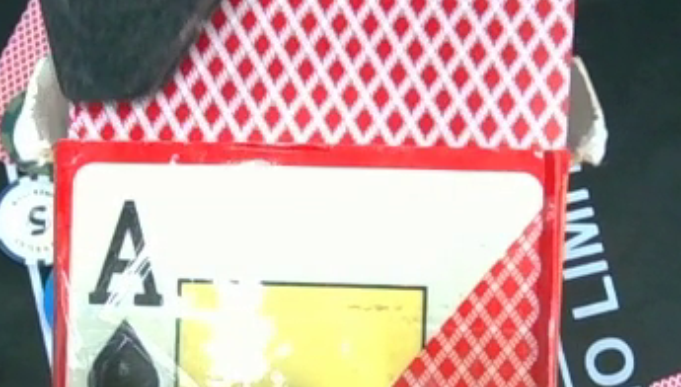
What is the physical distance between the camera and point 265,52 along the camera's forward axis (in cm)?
11.3

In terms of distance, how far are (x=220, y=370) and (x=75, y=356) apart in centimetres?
1.9

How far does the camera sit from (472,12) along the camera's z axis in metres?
0.113

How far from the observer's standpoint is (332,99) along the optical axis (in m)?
0.112

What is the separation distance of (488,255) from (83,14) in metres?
0.058

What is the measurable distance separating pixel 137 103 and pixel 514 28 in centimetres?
4.9

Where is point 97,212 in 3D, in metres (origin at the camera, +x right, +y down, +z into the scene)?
(-0.031, 0.003, 0.109)

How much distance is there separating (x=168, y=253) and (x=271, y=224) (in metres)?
0.014

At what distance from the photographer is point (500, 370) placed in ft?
0.344

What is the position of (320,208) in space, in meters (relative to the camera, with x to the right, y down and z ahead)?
(-0.003, 0.002, 0.109)

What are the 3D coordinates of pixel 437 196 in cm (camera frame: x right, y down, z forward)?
(1.2, 0.1, 10.9)

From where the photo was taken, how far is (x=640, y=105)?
1.350 feet

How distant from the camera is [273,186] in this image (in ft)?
0.359

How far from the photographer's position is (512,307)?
10.6cm

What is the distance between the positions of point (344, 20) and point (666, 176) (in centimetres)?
32.9

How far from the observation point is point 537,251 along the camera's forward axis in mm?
107

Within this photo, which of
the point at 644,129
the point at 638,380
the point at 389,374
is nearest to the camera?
the point at 389,374

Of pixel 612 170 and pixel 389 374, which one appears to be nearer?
pixel 389 374

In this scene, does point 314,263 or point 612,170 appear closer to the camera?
point 314,263

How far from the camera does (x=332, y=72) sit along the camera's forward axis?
0.368 ft

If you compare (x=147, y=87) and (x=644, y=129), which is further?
(x=644, y=129)

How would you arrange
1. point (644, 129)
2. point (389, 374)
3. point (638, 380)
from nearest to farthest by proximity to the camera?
point (389, 374), point (638, 380), point (644, 129)
